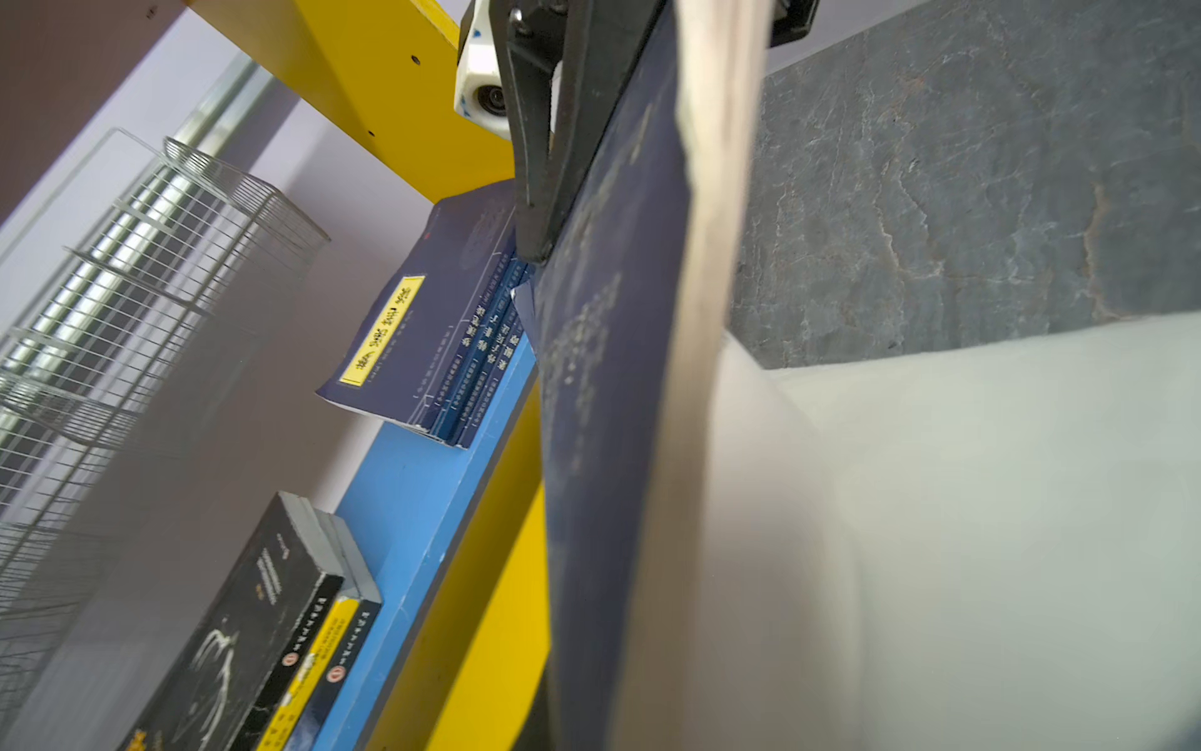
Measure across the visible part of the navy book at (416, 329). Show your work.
True size: about 18.4 cm
Opposite edges: (372, 414), (493, 184)
Size in the image = sqrt((493 - 372)^2 + (414 - 184)^2) = 260 px
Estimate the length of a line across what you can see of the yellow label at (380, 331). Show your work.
True size: about 9.1 cm
Opposite edges: (349, 384), (414, 276)
Size in the image = sqrt((414 - 349)^2 + (384 - 276)^2) = 126 px
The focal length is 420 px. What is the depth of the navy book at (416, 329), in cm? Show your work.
Distance from the camera = focal length * true size / size in the image = 420 * 18.4 / 260 = 29.7 cm
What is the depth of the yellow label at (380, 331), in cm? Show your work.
Distance from the camera = focal length * true size / size in the image = 420 * 9.1 / 126 = 30.3 cm
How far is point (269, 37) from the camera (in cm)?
28.9
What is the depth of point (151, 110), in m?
0.400
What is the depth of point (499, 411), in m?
0.269
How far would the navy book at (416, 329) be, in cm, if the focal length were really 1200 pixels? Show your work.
Distance from the camera = focal length * true size / size in the image = 1200 * 18.4 / 260 = 84.9 cm
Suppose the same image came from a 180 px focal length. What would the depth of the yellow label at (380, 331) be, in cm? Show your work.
Distance from the camera = focal length * true size / size in the image = 180 * 9.1 / 126 = 13.0 cm
